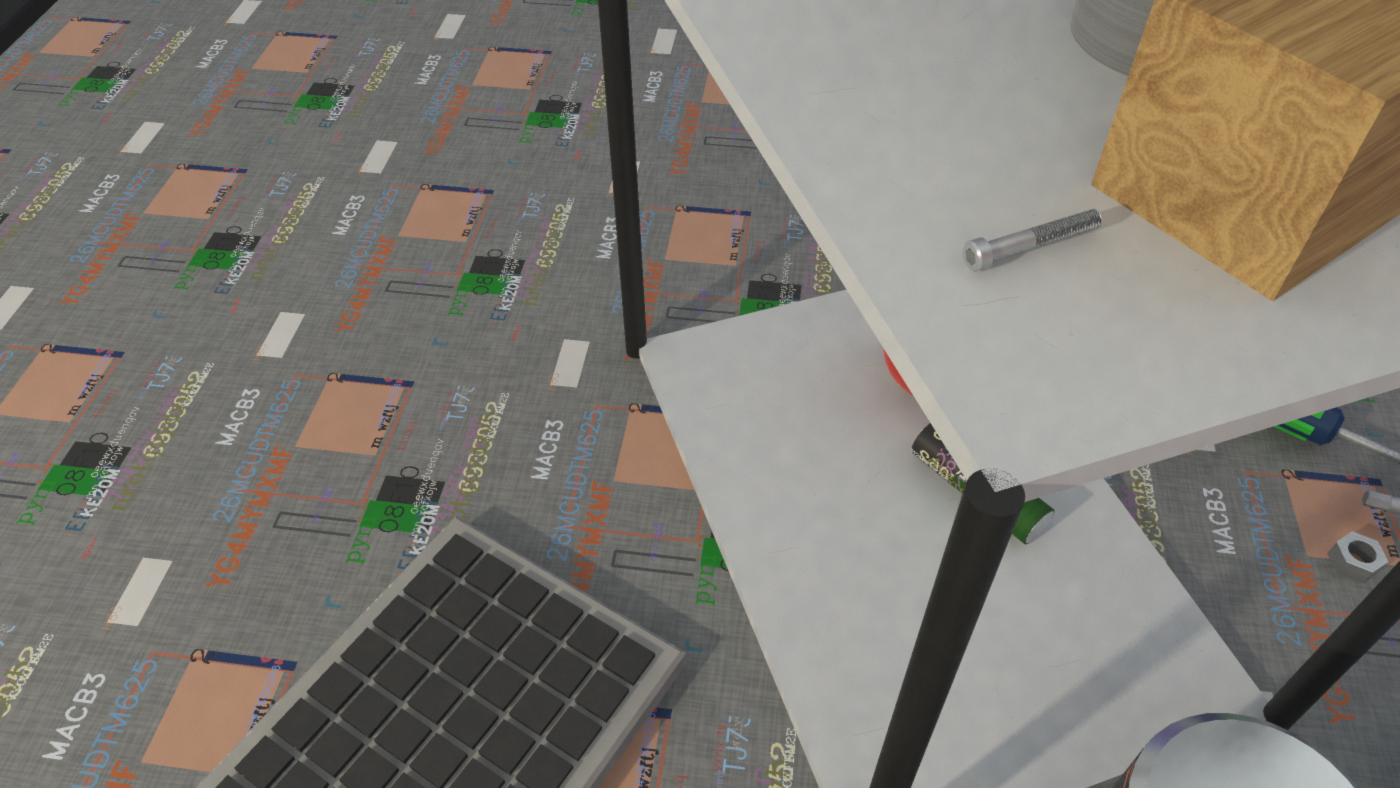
the bolt seen at (1027, 239) depth (from camera) (meters): 0.254
the spot at (1094, 237) depth (from camera) (meters): 0.263
the nut seen at (1360, 549) depth (from camera) (meters): 0.493
the spot at (874, 538) depth (from camera) (meters): 0.494
the spot at (1199, 704) depth (from camera) (meters): 0.440
the spot at (202, 364) depth (from camera) (meters): 0.578
the spot at (697, 294) depth from viewpoint (meters): 0.613
